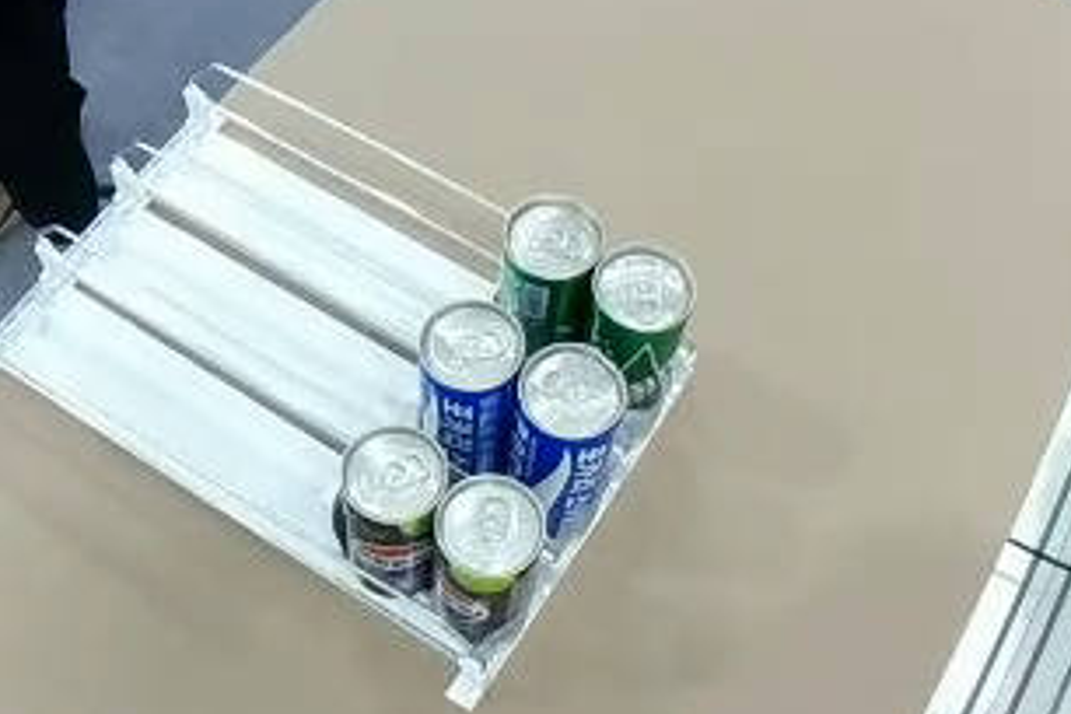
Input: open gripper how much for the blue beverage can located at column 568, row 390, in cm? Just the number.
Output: 4.5
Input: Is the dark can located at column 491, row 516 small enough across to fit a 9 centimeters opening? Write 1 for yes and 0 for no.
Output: 1
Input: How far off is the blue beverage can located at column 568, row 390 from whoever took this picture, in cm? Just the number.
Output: 59.1
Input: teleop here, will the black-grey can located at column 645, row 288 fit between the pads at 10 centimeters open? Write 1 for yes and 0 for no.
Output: 1
